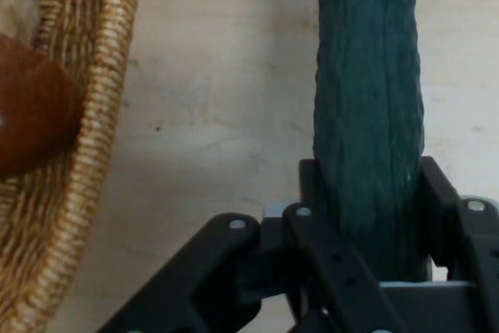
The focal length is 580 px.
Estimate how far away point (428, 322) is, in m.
0.107
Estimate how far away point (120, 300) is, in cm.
24.0
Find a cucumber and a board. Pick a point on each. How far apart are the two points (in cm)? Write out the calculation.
Cucumber: at (367, 86), depth ≈ 17.8 cm
Board: at (224, 106), depth ≈ 26.0 cm
Offset across the image ≈ 5.1 cm
Depth offset = 26.0 − 17.8 = 8.2 cm
Straight-line distance = √(offset across the image² + depth offset²) = √(5.1² + 8.2²) = 9.7 cm
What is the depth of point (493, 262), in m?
0.116
